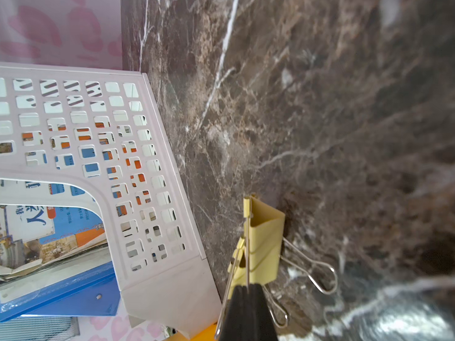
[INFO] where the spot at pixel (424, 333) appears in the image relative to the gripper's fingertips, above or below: below
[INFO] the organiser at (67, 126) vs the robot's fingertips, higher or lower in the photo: higher
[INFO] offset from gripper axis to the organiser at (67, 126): 196 mm left, 36 mm up
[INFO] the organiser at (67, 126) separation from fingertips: 257 mm
